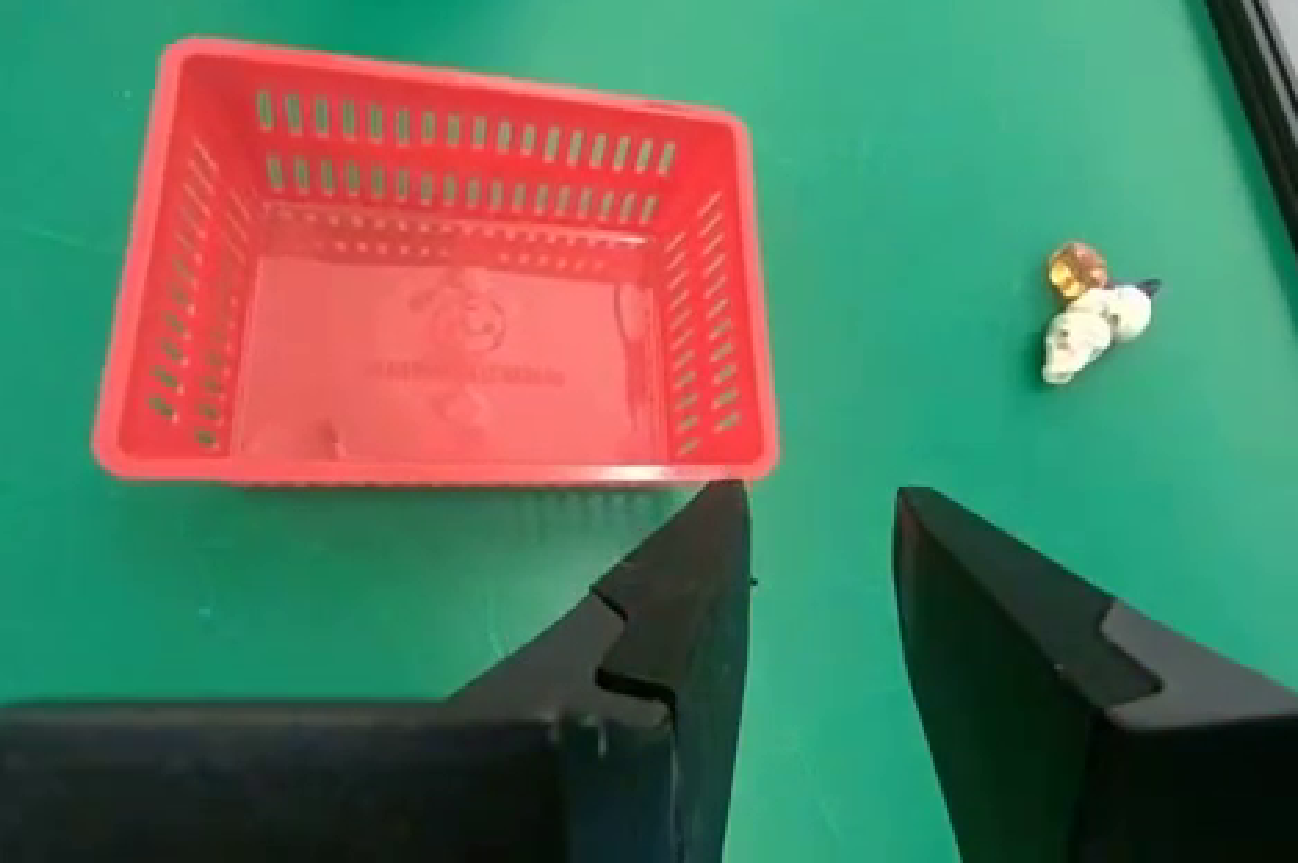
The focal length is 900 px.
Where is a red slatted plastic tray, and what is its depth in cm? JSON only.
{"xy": [422, 269], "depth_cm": 28.0}
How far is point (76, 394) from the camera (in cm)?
23.9
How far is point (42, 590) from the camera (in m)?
0.22
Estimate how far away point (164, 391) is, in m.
0.21
